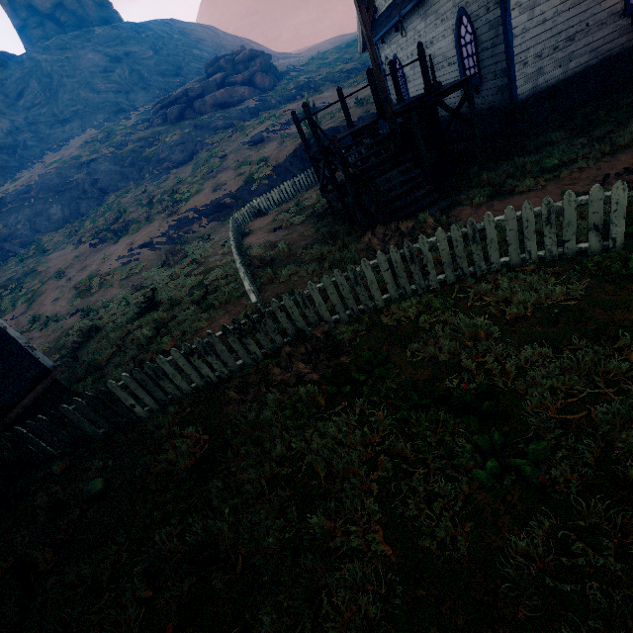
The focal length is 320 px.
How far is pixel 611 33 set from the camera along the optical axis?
9367 mm

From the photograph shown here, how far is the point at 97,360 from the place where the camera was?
991 centimetres

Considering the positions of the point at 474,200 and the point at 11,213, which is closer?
the point at 474,200

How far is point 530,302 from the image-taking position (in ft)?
14.1

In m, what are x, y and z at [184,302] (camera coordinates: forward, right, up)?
(10.78, -4.50, 0.49)

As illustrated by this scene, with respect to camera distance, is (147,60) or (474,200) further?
(147,60)

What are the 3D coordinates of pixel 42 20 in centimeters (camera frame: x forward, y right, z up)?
(5738, -4975, 5370)

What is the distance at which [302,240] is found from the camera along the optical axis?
11.2 meters

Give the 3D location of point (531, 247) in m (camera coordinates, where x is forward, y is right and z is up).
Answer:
(4.89, 3.32, 1.06)

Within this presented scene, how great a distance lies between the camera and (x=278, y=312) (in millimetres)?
5645

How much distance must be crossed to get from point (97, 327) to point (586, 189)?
1555 cm

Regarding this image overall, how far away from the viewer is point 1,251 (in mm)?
33125

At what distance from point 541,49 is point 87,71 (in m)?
68.8

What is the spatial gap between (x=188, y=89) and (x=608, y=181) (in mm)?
47041

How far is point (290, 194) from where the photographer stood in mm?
18859

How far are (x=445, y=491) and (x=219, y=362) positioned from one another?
4312 millimetres

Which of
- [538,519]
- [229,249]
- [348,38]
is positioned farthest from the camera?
[348,38]

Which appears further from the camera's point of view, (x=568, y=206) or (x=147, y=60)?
(x=147, y=60)

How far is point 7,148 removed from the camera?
4597 cm

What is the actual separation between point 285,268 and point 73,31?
273 ft

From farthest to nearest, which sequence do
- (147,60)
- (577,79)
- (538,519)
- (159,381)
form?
(147,60) > (577,79) > (159,381) > (538,519)

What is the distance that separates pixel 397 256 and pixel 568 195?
239 cm

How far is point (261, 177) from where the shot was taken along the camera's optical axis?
70.5 feet
